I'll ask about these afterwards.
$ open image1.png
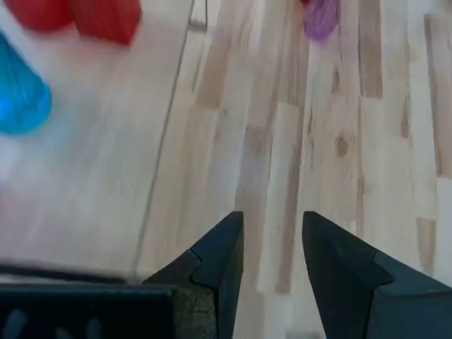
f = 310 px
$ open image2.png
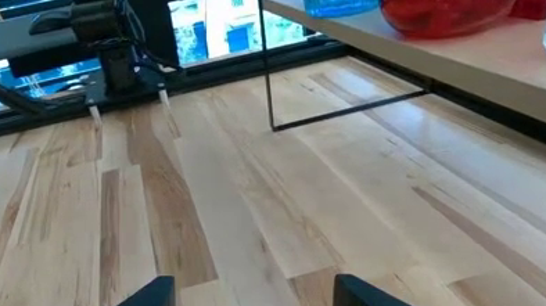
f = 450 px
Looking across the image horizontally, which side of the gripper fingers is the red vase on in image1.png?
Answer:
left
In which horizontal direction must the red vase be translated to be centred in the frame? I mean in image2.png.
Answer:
left
